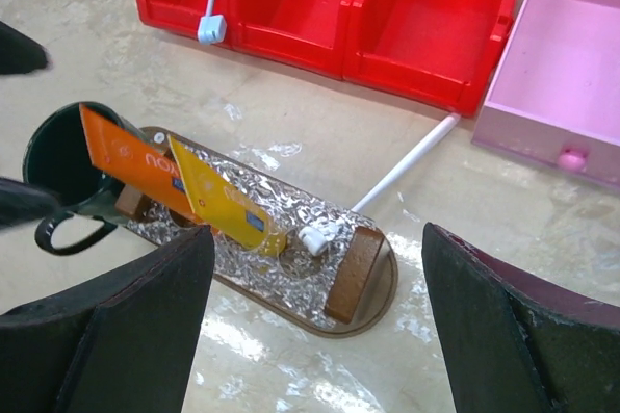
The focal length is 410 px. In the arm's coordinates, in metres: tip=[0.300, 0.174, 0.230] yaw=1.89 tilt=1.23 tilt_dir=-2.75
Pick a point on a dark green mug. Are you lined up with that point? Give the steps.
Dark green mug: at (56, 161)
Where the gripper would land if lowered vertically: (354, 272)
Gap right in the image ≈ -0.248 m
Gap up in the image ≈ 0.098 m
Image right, in the arm's axes = (cos(yaw), sin(yaw)) = (cos(1.89), sin(1.89)) = (-0.314, 0.949)
Image up, in the arm's axes = (-sin(yaw), cos(yaw)) = (-0.949, -0.314)
Move = gap right × image right + gap up × image up = -0.248 × (-0.314, 0.949) + 0.098 × (-0.949, -0.314) = (-0.015, -0.266) m
New position = tip + move = (0.300, 0.174) + (-0.015, -0.266) = (0.285, -0.092) m
Length of the move = √((-0.015)² + (-0.266)²) = 0.266 m
Lined up (within 0.02 m)? 0.266 ≥ 0.02, so no
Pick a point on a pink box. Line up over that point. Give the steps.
Pink box: at (565, 105)
Where the gripper would land if lowered vertically: (354, 272)
Gap right in the image ≈ 0.175 m
Gap up in the image ≈ 0.148 m
Image right, in the arm's axes = (cos(yaw), sin(yaw)) = (cos(1.89), sin(1.89)) = (-0.314, 0.949)
Image up, in the arm's axes = (-sin(yaw), cos(yaw)) = (-0.949, -0.314)
Move = gap right × image right + gap up × image up = 0.175 × (-0.314, 0.949) + 0.148 × (-0.949, -0.314) = (-0.195, 0.120) m
New position = tip + move = (0.300, 0.174) + (-0.195, 0.120) = (0.105, 0.294) m
Length of the move = √((-0.195)² + 0.120²) = 0.229 m
Lined up to begin with (within 0.02 m)? 0.229 ≥ 0.02, so no
